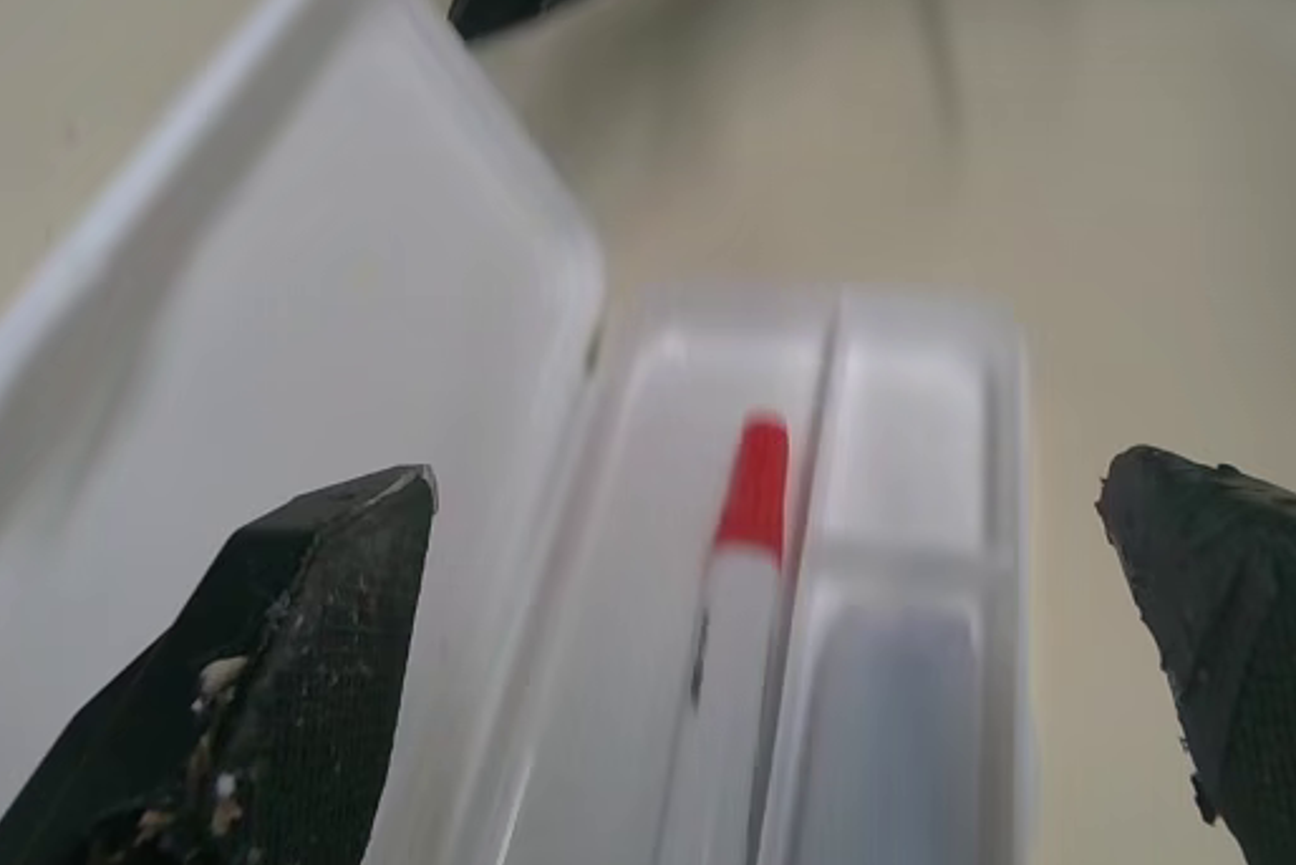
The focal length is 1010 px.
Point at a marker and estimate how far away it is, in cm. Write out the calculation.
Pixel: (704, 843)
Opposite edges: (687, 710), (761, 722)
Size in the image = sqrt((761 - 687)**2 + (722 - 710)**2) = 75 px
True size ~ 1.3 cm
Distance from the camera = focal length * true size / size in the image = 1010 * 1.3 / 75 = 17.5 cm
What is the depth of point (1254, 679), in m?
0.076
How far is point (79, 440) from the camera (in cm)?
12.0
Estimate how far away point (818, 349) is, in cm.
22.2
